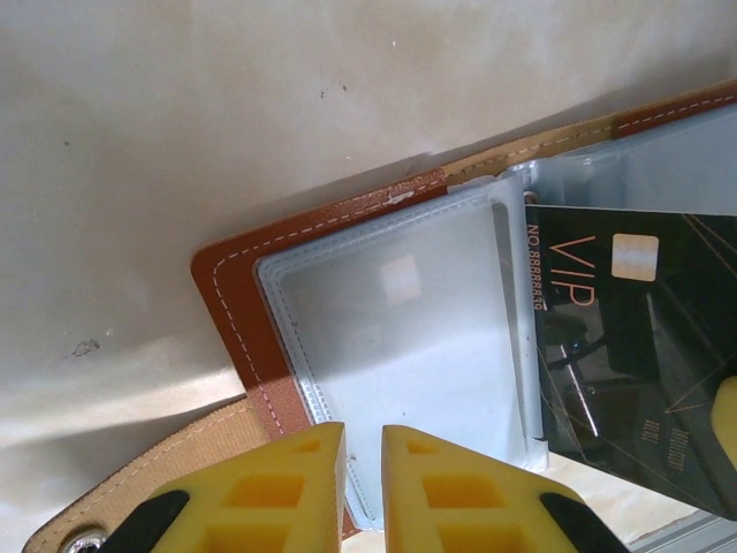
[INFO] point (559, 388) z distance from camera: 12.2cm.
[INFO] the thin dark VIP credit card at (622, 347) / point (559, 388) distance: 2.3cm.
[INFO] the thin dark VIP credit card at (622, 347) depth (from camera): 10.4cm.
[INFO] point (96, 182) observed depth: 8.4cm.
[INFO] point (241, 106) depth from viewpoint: 8.6cm.
